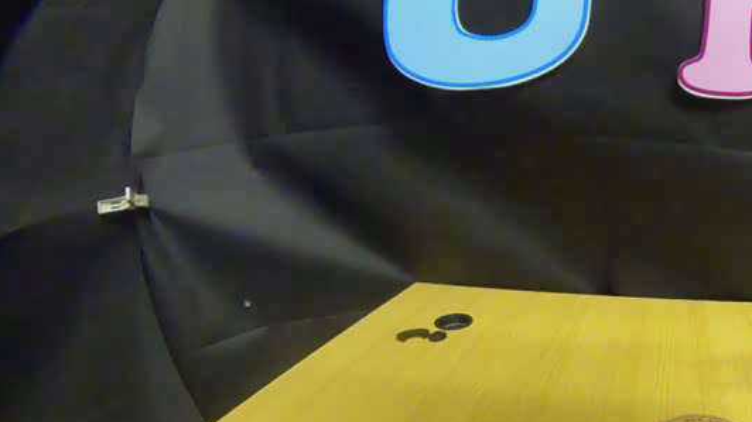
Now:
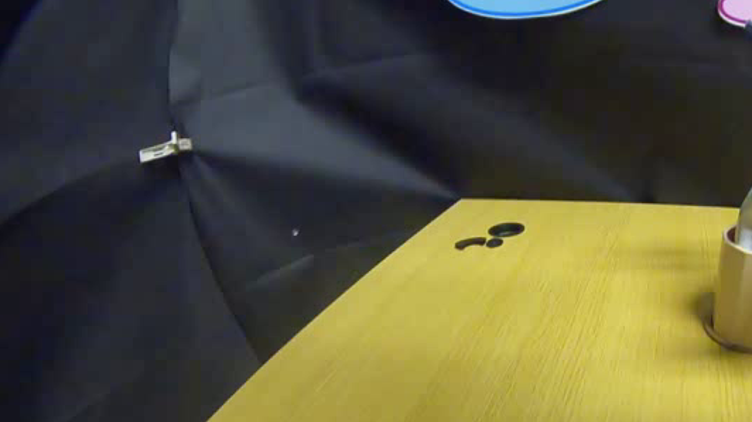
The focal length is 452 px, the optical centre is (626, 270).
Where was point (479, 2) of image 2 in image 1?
[427, 70]
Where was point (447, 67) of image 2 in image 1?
[397, 140]
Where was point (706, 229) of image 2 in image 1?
[669, 321]
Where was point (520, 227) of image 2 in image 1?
[468, 320]
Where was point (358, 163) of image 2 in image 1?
[309, 237]
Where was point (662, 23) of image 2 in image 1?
[618, 94]
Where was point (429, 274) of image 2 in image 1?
[368, 364]
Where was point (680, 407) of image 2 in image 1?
out of view
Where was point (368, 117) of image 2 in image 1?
[320, 190]
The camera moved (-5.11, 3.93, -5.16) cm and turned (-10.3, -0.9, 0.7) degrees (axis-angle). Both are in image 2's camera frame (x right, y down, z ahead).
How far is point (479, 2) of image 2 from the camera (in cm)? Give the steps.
In image 1: (427, 70)
Lens distortion: too large to triangulate
Depth by eye: about 47.5 cm
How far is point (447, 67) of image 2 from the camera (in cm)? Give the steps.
In image 1: (397, 140)
Lens distortion: too large to triangulate
Depth by eye: about 54.9 cm
